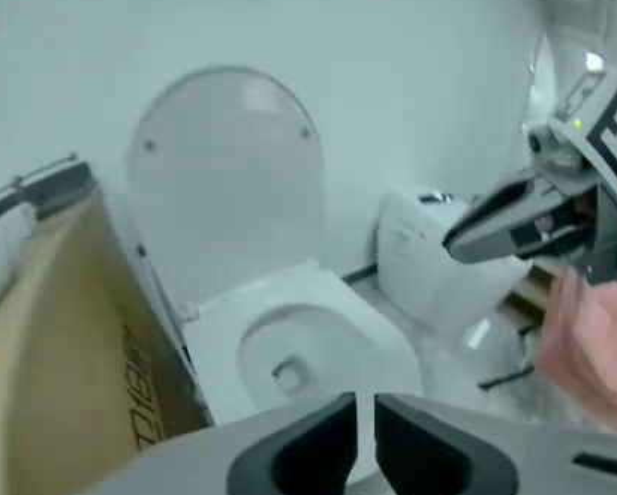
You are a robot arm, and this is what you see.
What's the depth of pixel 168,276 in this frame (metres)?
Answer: approx. 0.386 m
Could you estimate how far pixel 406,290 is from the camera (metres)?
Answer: approx. 0.940 m
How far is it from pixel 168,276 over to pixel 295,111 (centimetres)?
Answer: approx. 37.9 cm
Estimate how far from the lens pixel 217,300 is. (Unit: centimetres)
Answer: approx. 45.3 cm
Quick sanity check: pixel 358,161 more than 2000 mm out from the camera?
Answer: no
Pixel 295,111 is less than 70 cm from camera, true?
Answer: yes
